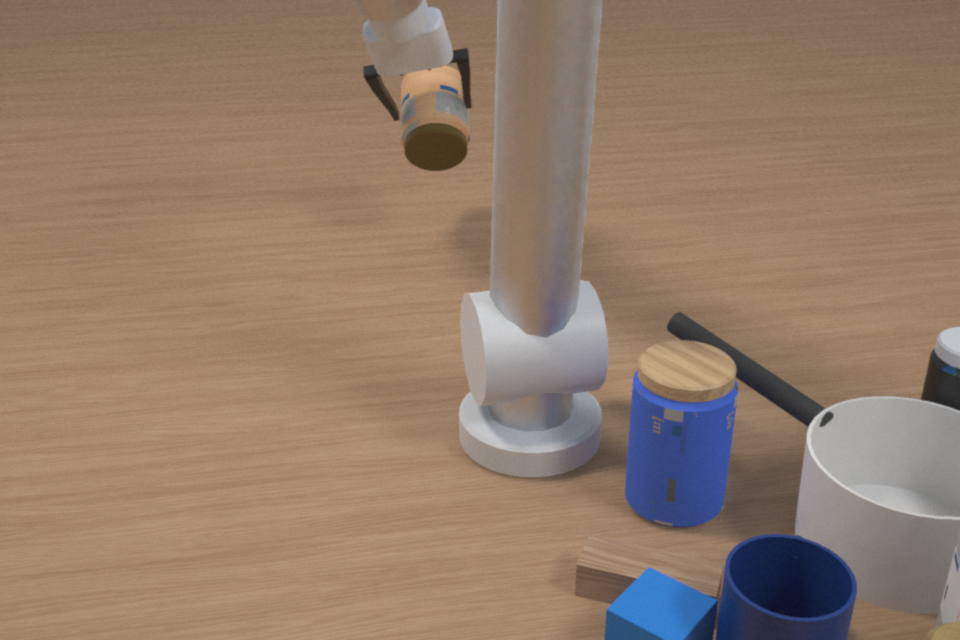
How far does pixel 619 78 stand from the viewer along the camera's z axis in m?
2.172

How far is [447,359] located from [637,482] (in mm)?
325

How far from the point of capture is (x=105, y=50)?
7.794ft

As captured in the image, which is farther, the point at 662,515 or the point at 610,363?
the point at 610,363

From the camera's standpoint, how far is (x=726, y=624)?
75.4 cm

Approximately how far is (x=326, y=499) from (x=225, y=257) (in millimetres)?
551

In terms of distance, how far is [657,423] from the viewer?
2.974ft

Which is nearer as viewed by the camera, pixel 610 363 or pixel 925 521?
pixel 925 521

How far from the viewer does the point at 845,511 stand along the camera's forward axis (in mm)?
853

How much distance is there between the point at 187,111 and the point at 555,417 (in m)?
1.235

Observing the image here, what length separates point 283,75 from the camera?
2.200 metres

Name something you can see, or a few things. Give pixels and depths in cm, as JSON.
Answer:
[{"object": "mug", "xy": [785, 590], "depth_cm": 80.4}, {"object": "jar", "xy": [680, 433], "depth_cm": 90.1}]

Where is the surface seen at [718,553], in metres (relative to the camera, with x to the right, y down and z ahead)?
(0.200, 0.196, 0.924)

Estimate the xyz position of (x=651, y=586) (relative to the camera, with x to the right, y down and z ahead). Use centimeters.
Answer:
(12.5, 19.5, 80.4)

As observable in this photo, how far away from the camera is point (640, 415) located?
92.0 cm

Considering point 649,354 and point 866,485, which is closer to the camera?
point 649,354

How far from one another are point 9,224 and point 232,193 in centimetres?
31.2

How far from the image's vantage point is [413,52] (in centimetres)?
125.9
